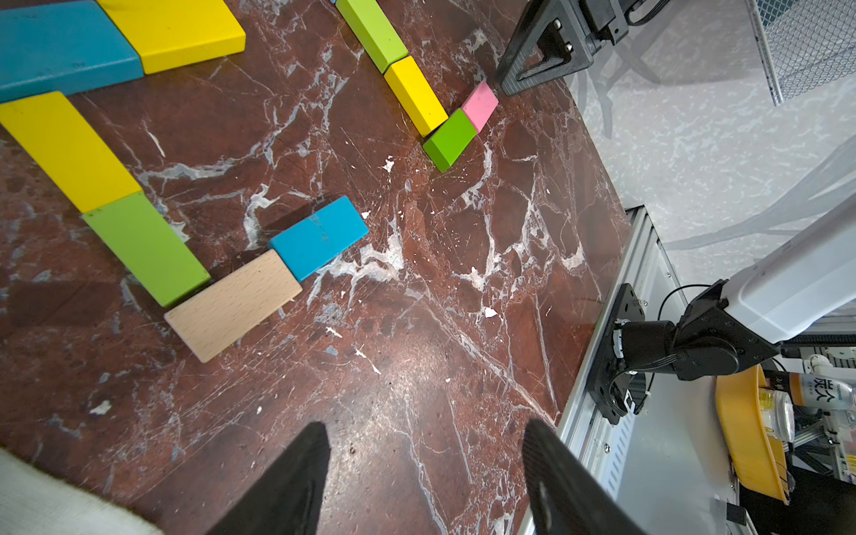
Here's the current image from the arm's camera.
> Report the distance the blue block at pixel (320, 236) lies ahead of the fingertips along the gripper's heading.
Around 120 millimetres.
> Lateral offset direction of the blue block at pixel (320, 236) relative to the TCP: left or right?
Left.
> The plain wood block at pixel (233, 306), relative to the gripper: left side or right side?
Left.
